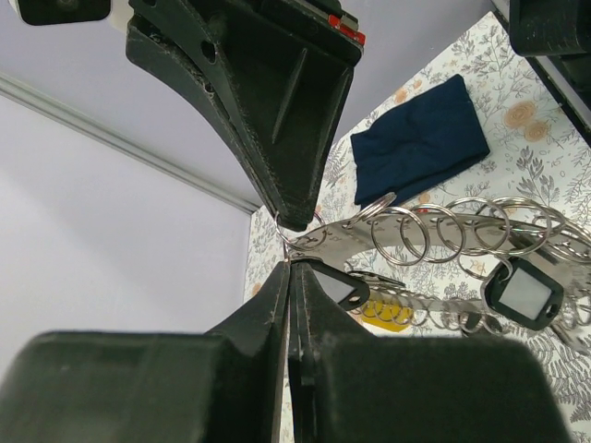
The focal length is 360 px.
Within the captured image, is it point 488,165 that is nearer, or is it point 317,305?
point 317,305

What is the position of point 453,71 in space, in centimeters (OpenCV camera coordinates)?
(26.1, -25.9, 59.6)

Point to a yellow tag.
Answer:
(389, 314)

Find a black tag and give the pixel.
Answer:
(524, 292)

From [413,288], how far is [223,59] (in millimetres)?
424

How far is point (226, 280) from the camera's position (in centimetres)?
89.4

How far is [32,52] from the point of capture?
69.4 centimetres

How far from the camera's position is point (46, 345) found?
0.108 feet

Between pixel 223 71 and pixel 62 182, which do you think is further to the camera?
pixel 62 182

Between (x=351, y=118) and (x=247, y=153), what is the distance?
703 mm

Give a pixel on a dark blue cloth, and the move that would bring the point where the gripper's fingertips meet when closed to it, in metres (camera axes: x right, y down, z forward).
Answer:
(420, 138), offset (0.192, -0.153, 0.400)

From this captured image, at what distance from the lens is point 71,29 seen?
0.661 metres

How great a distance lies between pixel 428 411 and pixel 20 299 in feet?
2.469

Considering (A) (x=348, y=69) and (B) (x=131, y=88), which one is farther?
(B) (x=131, y=88)

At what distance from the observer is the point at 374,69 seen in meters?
0.724

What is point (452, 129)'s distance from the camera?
510 mm

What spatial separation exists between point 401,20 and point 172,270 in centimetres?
68.8

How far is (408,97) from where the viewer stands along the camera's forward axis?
26.09 inches

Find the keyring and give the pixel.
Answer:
(444,232)

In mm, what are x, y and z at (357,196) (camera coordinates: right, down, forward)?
(104, -52, 624)

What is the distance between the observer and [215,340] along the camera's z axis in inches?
1.35
